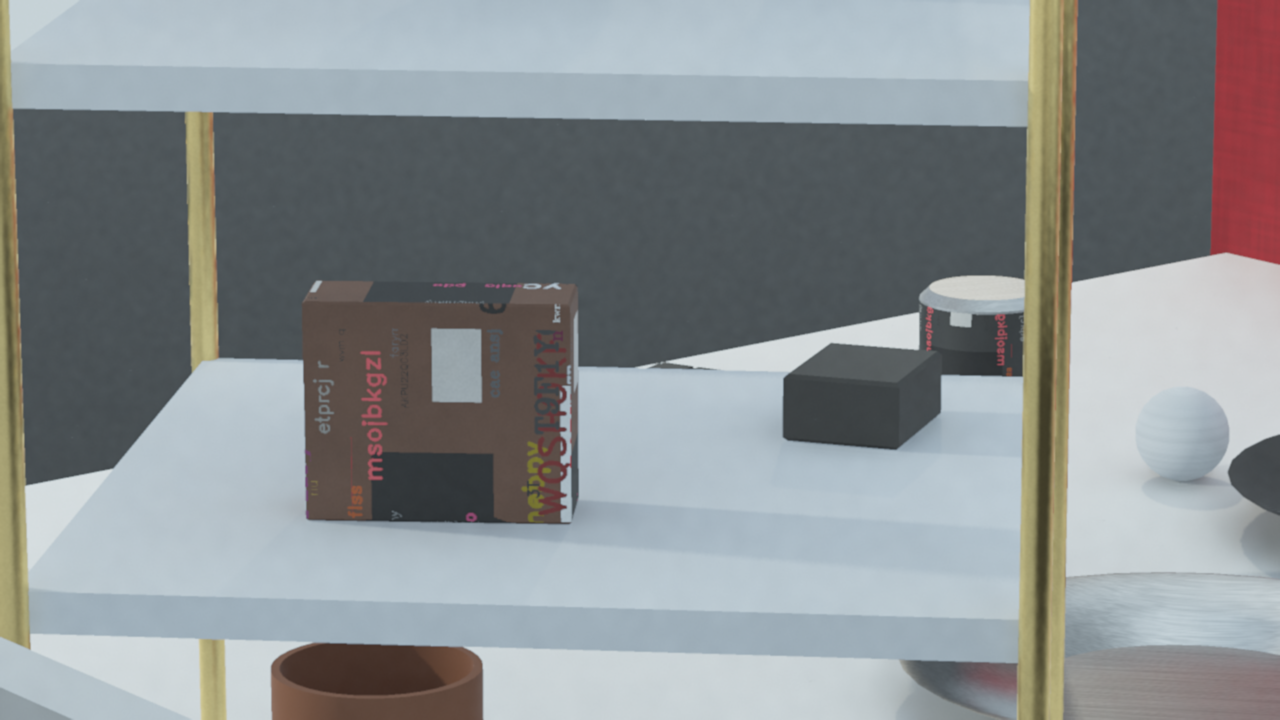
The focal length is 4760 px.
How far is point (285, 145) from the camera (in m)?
6.44
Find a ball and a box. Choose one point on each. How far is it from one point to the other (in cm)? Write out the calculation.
Ball: at (1182, 433), depth ≈ 213.9 cm
Box: at (441, 402), depth ≈ 145.6 cm
Difference across the image ≈ 30.5 cm
Depth difference = 213.9 - 145.6 = 68.3 cm
Total distance = √(difference across the image² + depth difference²) = √(30.5² + 68.3²) = 74.8 cm
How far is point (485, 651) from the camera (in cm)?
191.0
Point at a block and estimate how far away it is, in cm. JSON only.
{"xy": [862, 396], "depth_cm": 154.8}
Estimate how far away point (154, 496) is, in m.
1.50
